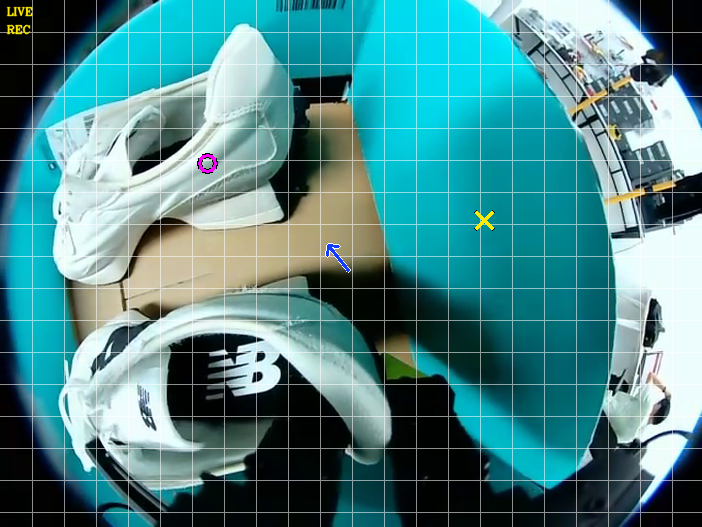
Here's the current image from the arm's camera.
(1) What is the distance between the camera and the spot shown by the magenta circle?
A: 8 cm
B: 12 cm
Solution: A
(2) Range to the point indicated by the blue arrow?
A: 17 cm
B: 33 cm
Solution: A
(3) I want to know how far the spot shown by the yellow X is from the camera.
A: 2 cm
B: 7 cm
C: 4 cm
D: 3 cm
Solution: B
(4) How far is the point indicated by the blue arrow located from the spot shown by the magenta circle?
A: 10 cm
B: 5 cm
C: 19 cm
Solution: A
